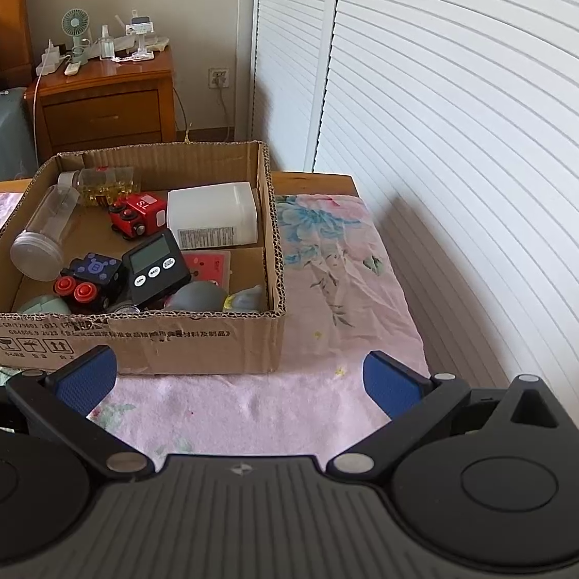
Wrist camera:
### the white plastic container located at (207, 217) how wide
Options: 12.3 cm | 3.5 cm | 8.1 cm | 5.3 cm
8.1 cm

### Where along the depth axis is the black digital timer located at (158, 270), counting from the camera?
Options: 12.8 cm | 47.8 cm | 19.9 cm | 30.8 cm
30.8 cm

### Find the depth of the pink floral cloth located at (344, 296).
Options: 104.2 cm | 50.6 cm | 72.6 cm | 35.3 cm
35.3 cm

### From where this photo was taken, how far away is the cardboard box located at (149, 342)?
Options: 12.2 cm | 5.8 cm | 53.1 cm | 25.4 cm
25.4 cm

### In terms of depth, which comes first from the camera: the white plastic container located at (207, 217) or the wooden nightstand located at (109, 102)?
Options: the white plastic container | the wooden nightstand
the white plastic container

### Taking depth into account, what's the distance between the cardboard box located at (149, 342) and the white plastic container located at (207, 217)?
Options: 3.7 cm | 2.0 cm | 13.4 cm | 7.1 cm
13.4 cm

